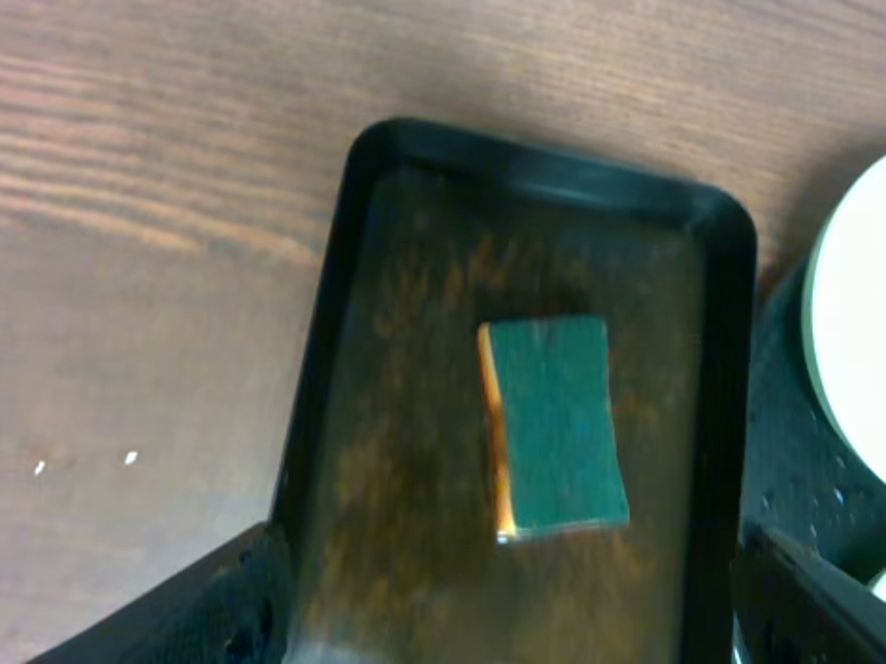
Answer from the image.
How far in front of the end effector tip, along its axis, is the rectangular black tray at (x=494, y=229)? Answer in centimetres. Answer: 22 cm
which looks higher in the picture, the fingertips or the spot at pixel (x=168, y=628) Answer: The fingertips
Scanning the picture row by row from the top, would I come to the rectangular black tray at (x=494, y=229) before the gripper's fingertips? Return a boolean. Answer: True
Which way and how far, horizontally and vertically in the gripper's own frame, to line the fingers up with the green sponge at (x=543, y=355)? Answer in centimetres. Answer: Right 1 cm, down 5 cm
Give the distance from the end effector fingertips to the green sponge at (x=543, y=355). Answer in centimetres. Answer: 17 cm
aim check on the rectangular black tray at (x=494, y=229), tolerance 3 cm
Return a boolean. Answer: True
